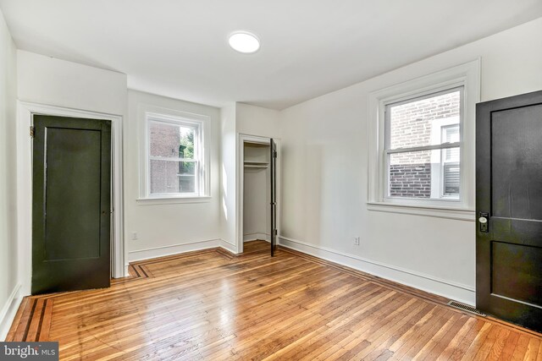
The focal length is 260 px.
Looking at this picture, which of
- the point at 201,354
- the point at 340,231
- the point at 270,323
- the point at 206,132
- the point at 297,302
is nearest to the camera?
the point at 201,354

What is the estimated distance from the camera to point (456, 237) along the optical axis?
277 centimetres

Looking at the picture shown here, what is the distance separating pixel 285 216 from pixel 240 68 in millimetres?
2841

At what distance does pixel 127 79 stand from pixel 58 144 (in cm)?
124

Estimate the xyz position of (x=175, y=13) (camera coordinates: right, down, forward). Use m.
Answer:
(-0.79, -1.39, 2.18)

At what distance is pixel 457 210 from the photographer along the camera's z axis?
2.74 m

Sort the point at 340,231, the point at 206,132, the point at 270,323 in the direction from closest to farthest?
the point at 270,323, the point at 340,231, the point at 206,132

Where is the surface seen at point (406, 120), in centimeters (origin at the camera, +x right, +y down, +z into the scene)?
(172, -76, 331)

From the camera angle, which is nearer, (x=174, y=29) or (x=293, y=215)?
(x=174, y=29)

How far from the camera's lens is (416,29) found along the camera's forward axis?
7.86 feet

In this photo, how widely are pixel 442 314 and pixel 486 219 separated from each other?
0.99 metres

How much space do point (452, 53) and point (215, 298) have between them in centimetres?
367

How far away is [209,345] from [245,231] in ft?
11.4

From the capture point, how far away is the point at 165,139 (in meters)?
4.43

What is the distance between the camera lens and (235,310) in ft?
8.41

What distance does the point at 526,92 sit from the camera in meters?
2.34

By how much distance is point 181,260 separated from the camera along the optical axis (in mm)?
4121

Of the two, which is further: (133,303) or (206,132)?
(206,132)

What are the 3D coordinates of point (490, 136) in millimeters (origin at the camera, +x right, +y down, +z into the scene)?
(2062, -413, 2453)

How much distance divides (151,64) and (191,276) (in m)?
2.71

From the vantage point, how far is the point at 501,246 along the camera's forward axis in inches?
94.2

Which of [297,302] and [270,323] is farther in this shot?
[297,302]

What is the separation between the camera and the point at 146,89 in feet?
13.0
